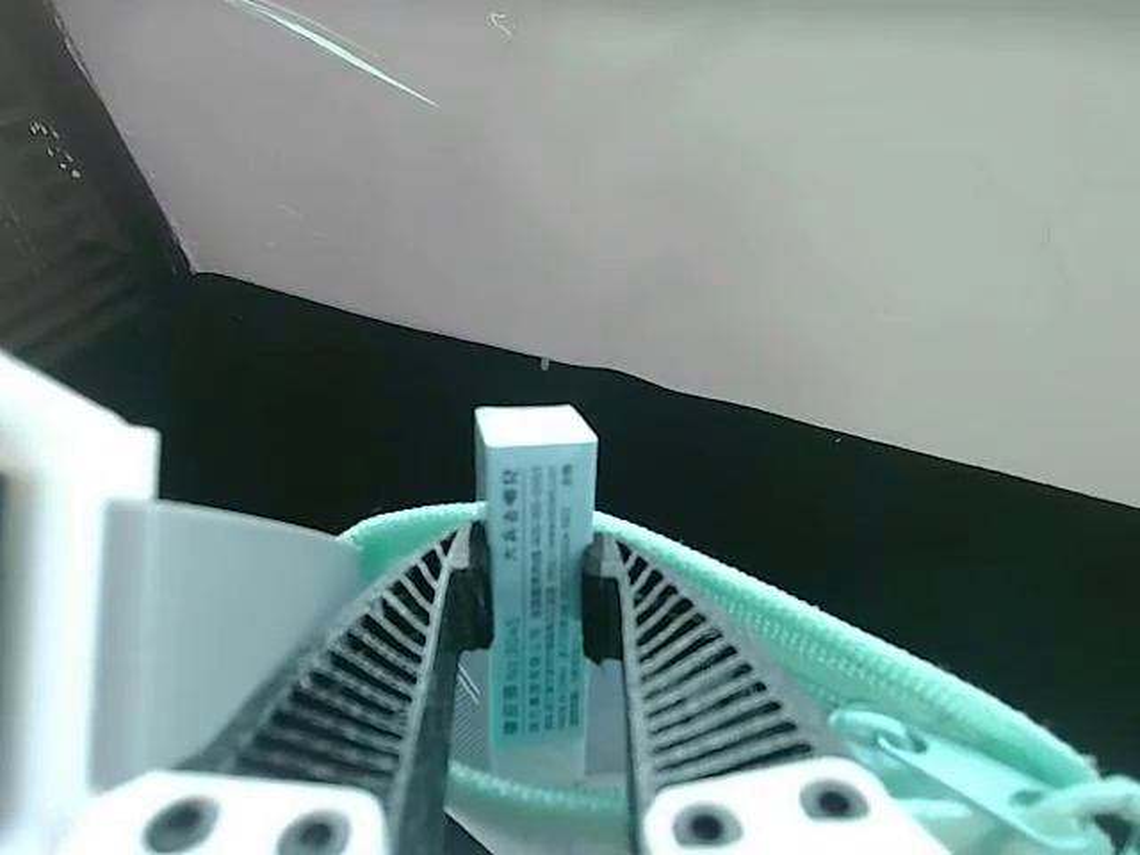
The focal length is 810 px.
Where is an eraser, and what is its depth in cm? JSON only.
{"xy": [533, 465], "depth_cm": 12.8}
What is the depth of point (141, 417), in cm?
58.2
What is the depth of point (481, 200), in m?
0.449
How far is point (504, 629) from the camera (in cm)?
13.4
